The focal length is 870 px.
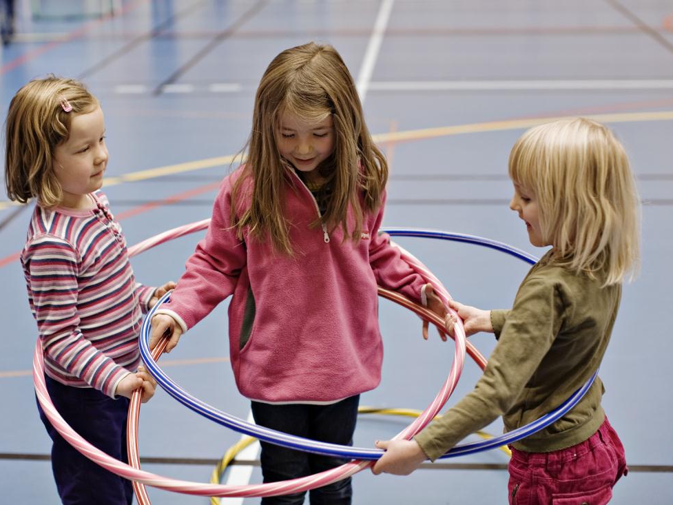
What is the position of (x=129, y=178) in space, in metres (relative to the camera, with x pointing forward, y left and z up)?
(6.28, 1.49, 0.53)

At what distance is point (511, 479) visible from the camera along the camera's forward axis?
2242mm

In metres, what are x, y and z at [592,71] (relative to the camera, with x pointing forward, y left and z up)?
(8.73, -2.56, 1.81)

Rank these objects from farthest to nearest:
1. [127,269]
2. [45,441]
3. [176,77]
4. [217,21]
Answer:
[217,21] > [176,77] > [45,441] > [127,269]

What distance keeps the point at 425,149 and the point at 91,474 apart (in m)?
4.71

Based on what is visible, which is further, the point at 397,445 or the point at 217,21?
the point at 217,21

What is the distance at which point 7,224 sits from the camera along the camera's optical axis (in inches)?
219

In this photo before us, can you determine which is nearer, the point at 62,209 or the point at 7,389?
the point at 62,209

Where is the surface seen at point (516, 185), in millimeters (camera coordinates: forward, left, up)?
(2058, -426, 158)

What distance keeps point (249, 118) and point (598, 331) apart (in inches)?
239

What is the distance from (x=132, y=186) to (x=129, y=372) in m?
3.99

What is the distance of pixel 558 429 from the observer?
213cm

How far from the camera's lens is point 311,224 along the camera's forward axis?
228 centimetres

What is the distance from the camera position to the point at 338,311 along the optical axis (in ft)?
7.66

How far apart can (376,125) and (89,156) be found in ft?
16.8

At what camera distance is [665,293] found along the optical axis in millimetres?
4441

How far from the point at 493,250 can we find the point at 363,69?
4.59 meters

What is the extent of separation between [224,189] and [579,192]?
37.4 inches

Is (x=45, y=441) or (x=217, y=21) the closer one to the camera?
(x=45, y=441)

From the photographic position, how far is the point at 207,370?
388cm

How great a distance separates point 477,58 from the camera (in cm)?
958

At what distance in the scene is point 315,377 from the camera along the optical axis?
7.60 feet

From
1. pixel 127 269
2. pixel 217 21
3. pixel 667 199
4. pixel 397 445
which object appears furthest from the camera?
pixel 217 21
